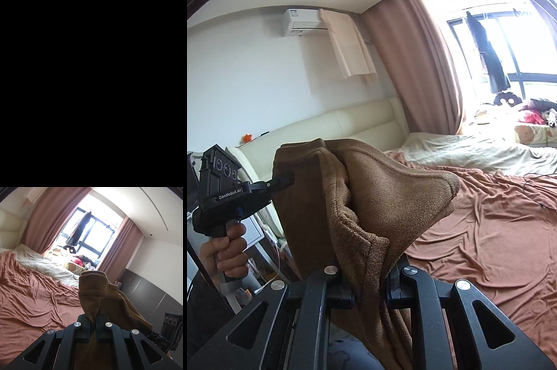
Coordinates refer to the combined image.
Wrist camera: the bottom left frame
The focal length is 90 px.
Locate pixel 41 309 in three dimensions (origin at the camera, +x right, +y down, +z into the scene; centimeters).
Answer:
(-38.8, 23.4, 56.2)

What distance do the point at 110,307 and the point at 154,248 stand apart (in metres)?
2.343

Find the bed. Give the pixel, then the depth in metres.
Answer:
(25, 294), 0.577 metres

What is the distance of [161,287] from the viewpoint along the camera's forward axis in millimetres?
1289

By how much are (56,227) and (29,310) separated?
141.2 cm

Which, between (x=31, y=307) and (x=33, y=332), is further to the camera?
(x=31, y=307)

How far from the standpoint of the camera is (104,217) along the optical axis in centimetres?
202.5

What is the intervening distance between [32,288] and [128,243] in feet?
7.226

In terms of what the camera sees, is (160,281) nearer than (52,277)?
No

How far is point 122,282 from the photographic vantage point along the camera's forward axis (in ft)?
7.127

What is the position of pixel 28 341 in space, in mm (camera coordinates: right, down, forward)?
(-337, 325, 273)

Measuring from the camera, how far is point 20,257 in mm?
855

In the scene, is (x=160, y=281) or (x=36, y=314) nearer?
(x=36, y=314)

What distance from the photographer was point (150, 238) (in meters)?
1.789

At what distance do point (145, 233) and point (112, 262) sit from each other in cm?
131.5

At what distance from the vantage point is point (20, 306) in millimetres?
439

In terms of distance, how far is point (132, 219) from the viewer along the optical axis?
5.176ft

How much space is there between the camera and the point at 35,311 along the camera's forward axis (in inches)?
19.73

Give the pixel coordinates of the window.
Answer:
[91,229]
